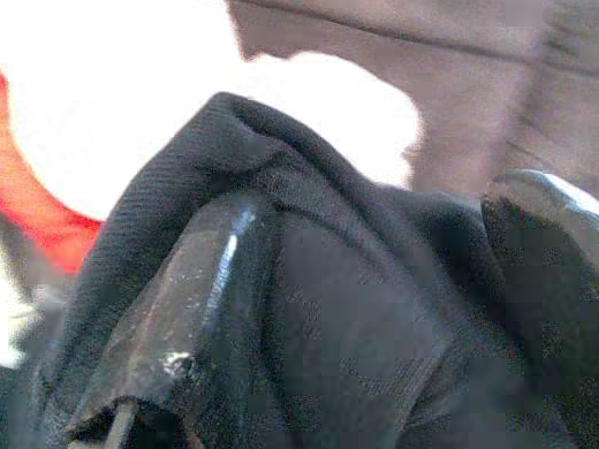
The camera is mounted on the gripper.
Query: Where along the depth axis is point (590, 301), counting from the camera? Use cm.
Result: About 6.3 centimeters from the camera.
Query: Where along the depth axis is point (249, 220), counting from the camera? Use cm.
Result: About 8.5 centimeters from the camera.
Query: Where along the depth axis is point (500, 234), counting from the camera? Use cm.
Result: About 9.6 centimeters from the camera.
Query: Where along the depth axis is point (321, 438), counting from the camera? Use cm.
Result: About 7.9 centimeters from the camera.
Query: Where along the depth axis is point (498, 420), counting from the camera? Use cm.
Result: About 8.5 centimeters from the camera.
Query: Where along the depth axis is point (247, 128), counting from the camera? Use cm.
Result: About 10.5 centimeters from the camera.
